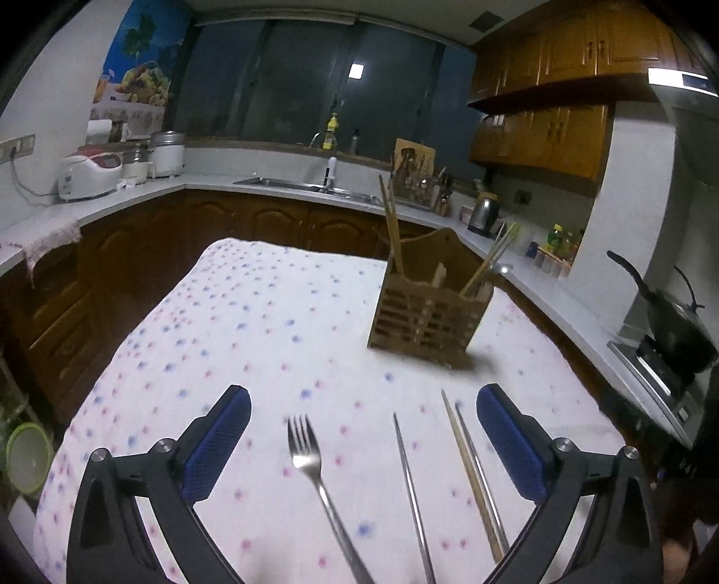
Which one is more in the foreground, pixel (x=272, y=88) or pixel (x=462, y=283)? pixel (x=462, y=283)
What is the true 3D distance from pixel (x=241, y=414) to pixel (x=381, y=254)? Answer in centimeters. 138
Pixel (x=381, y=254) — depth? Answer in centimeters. 143
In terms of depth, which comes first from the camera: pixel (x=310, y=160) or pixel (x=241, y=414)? pixel (x=241, y=414)
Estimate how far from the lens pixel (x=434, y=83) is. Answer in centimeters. 153
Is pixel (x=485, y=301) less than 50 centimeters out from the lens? Yes.
